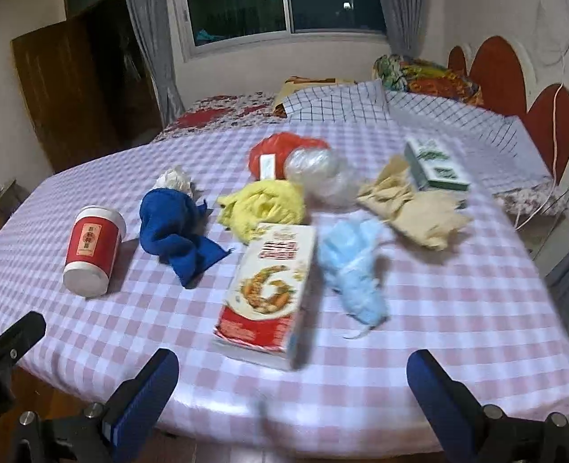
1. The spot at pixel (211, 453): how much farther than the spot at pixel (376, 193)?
397 mm.
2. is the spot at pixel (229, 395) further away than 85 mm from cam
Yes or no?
Yes.
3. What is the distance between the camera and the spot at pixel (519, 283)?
190 mm.
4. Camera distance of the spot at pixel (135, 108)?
2643 mm.
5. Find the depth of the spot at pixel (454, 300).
190 mm.
